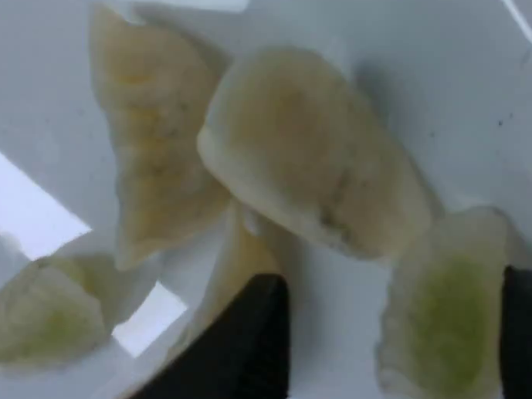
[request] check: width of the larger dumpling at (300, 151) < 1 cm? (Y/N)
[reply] N
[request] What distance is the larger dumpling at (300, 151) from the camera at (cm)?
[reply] 13.7 cm
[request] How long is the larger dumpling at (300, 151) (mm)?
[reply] 53 mm
